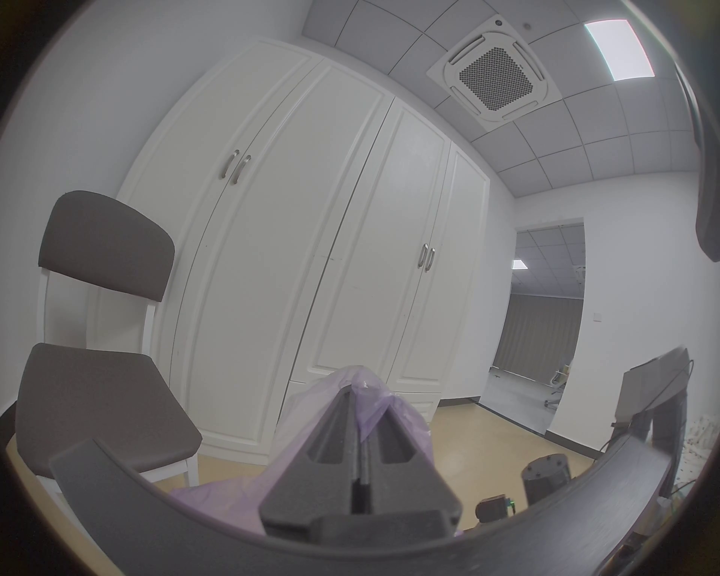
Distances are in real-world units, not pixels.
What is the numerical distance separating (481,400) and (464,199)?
2627 mm

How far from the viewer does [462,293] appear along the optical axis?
935mm

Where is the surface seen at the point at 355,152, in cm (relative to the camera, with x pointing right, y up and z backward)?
(-1.7, 52.4, -65.4)

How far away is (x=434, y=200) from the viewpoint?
0.822m

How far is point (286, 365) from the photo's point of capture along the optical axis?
0.602 m

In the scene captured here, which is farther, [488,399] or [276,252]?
[488,399]

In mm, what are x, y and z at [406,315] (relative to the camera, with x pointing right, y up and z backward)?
(193, -109, -790)

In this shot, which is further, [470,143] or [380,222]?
[470,143]

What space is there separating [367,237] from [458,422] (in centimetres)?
184.5

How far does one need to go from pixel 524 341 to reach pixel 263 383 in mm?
6816

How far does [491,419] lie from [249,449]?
2.263 m

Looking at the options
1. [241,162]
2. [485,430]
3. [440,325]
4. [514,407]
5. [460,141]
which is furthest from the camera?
[514,407]

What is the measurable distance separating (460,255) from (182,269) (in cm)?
114.4

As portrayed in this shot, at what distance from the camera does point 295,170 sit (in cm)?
57.4

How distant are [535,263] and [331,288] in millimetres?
5402

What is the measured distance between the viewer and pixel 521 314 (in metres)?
4.966

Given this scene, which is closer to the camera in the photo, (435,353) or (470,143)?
(435,353)

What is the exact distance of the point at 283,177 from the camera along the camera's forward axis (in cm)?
56.1

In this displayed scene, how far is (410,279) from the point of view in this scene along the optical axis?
78.8cm

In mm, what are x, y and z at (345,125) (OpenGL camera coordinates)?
(-55, 648, -630)

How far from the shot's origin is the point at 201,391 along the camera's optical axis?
48.3 cm

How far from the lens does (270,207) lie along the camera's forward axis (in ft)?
1.816

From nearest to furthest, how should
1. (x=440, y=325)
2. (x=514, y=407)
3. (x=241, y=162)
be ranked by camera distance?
(x=241, y=162) < (x=440, y=325) < (x=514, y=407)
